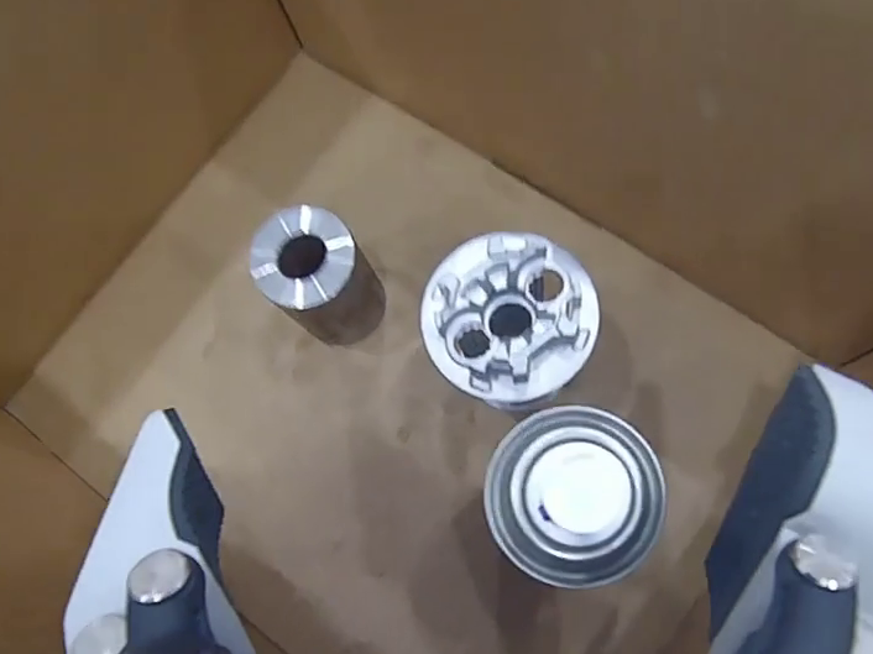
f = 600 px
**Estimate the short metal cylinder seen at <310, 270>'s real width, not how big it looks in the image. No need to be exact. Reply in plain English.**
The physical width of the short metal cylinder seen at <310, 270> comes out to 35 mm.

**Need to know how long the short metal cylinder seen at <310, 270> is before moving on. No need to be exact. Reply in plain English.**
The overall length of the short metal cylinder seen at <310, 270> works out to 59 mm.

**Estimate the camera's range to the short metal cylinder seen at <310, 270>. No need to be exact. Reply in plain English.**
From the viewpoint of this photo, the short metal cylinder seen at <310, 270> is 220 mm away.

